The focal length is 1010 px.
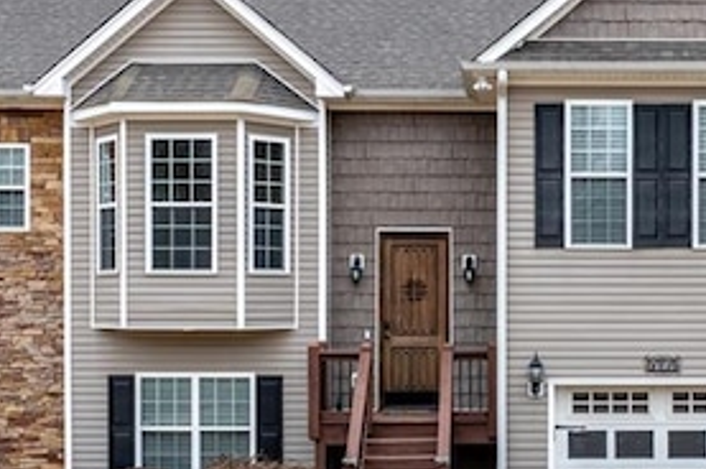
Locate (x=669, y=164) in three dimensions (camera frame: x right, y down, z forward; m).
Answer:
(3.88, -0.87, 12.03)

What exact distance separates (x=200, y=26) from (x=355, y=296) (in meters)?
4.18

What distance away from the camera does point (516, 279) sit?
1231 cm

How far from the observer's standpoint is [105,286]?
13729mm

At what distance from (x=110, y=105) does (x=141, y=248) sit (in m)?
1.82

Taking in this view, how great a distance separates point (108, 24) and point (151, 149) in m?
1.89

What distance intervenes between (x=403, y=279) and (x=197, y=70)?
12.8 feet

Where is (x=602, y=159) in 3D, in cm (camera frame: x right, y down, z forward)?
(307, -93, 1215)

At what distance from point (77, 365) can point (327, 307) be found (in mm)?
3403

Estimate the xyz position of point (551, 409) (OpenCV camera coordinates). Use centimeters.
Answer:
(245, 216, 1224)

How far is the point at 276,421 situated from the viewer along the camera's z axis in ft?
44.6

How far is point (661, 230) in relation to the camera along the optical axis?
12031 mm

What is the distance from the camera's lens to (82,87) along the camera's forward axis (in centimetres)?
1415

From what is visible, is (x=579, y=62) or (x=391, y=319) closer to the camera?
(x=579, y=62)

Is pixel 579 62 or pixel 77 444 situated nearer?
pixel 579 62

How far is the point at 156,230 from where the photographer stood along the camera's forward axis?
13.3m

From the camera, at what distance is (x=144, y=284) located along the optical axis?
13335 millimetres

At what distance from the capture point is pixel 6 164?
47.7ft

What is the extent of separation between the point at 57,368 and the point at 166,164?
3.29 meters

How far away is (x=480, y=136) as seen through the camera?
13.9 meters
